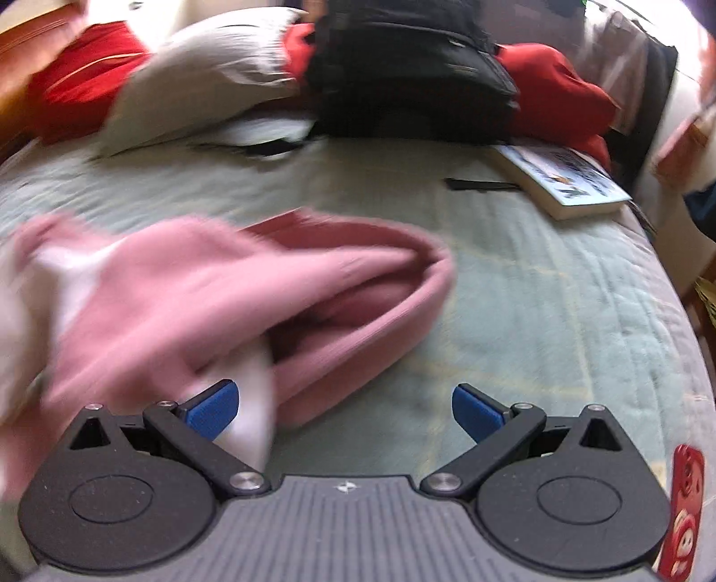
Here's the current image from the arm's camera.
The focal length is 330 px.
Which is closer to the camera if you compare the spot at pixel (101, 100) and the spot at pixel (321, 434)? the spot at pixel (321, 434)
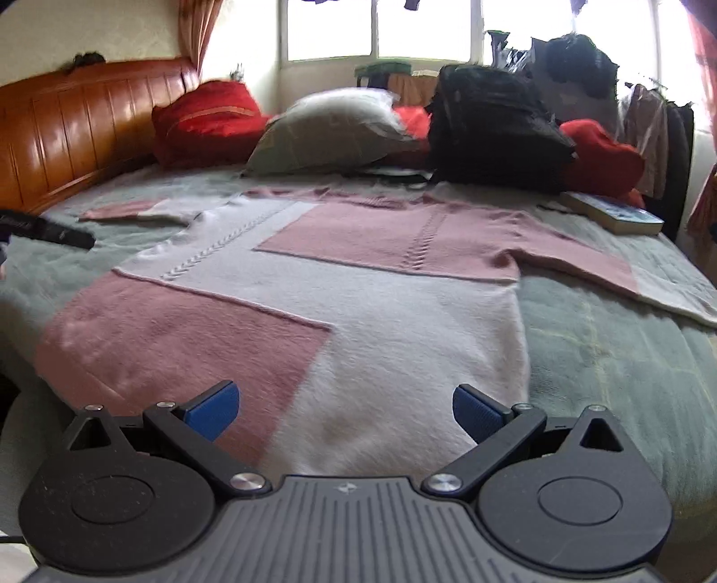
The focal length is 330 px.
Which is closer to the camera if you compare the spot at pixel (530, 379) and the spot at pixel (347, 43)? the spot at pixel (530, 379)
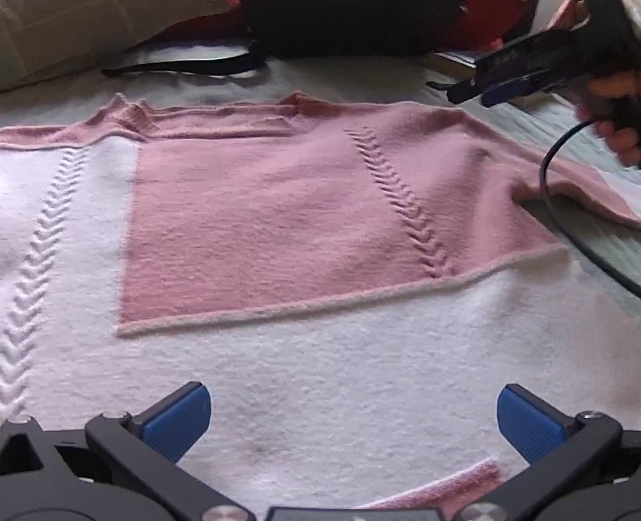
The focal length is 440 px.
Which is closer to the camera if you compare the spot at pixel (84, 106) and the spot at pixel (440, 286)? the spot at pixel (440, 286)
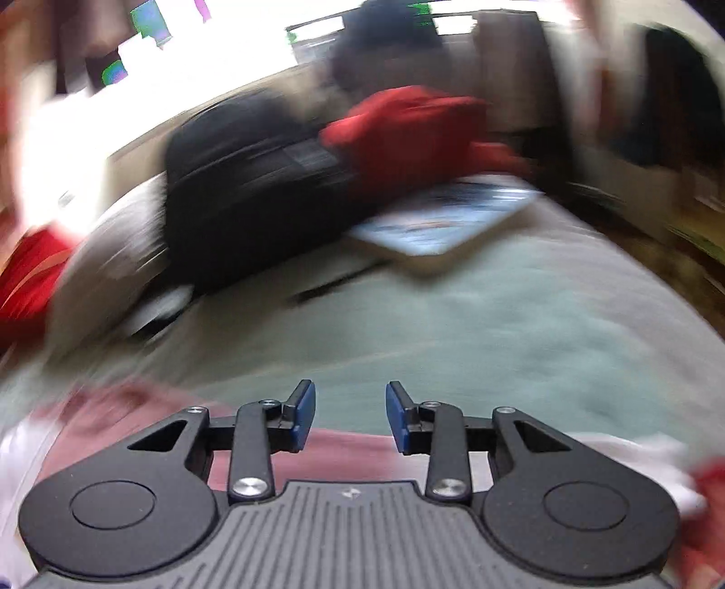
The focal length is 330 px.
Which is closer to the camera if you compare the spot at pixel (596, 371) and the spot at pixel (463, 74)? the spot at pixel (596, 371)
